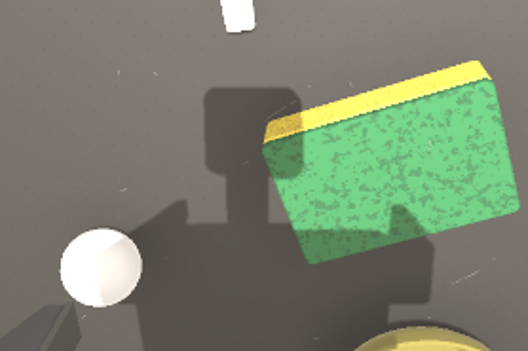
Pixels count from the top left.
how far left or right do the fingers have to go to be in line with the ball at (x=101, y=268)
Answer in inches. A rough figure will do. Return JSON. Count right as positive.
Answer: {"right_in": -5}
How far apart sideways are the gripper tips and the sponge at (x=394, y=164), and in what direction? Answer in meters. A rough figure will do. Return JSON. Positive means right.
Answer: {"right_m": 0.03}
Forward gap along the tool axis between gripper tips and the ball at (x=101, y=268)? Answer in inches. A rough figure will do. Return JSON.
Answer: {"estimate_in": 8}
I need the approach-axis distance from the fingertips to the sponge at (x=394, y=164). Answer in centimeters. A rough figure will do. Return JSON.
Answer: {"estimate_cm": 20}
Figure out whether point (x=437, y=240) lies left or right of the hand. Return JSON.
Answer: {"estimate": "right"}
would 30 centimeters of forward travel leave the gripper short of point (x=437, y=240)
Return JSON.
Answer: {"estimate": false}
